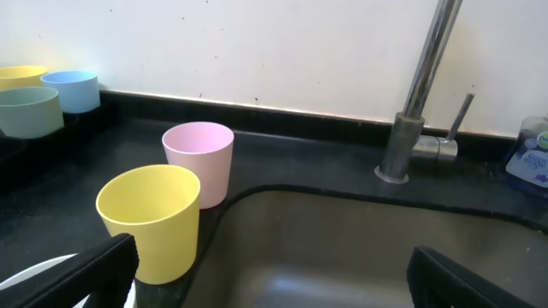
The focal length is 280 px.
If this photo were printed on clear film and viewed from the back, would the yellow cup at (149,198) be on the left or right of the faucet?
Answer: Right.
If the image is covered over from the top downward, is the yellow cup hidden before the faucet?
Answer: No.
Suppose the yellow cup and the faucet swapped spots. In the image, which side of the faucet would the yellow cup then be on: left or right?
Answer: Right.
If the image were displayed upside down on a monitor, which of the yellow cup or the faucet would a viewer see further down the screen?
Answer: The faucet.
